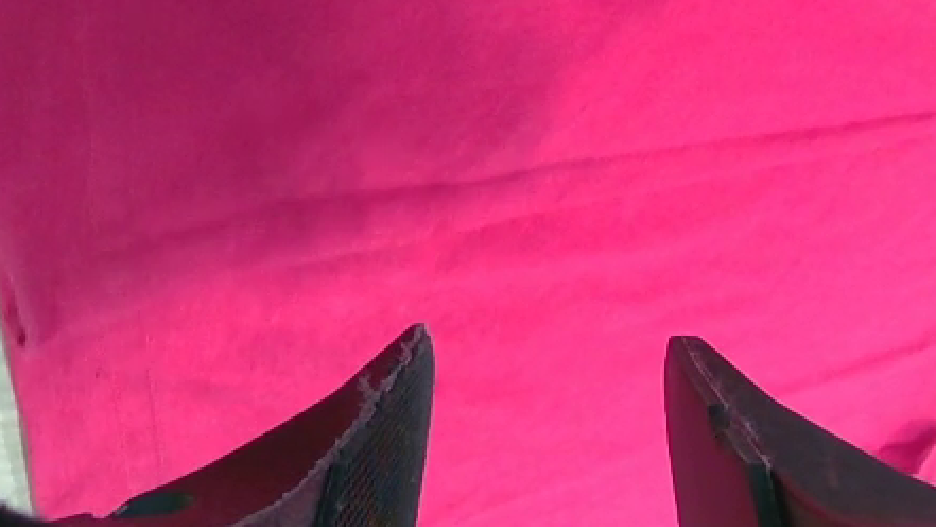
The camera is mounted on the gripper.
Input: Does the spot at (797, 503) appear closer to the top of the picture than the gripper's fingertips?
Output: No.
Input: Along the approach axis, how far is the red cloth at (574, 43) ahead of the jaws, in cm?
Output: 6.0 cm in the pointing direction.
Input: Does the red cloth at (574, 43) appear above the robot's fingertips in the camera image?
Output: Yes.
